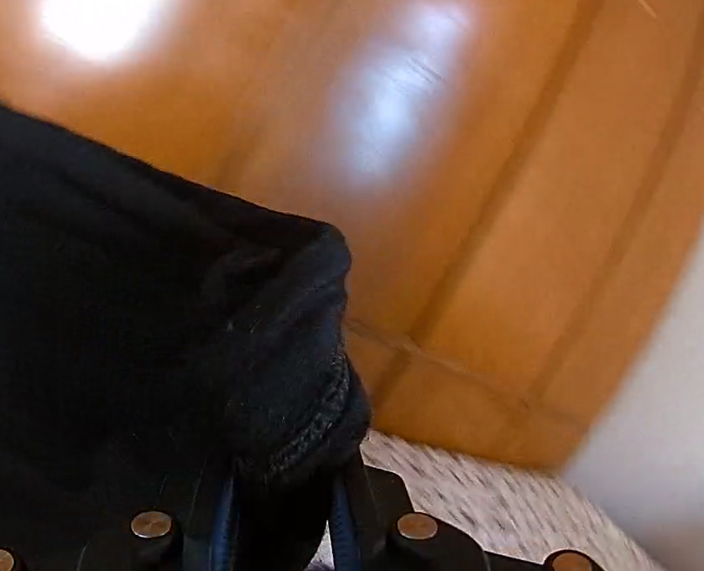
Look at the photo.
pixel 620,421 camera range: 114.5 centimeters
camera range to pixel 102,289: 12.9 centimeters
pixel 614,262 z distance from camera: 97.5 centimeters
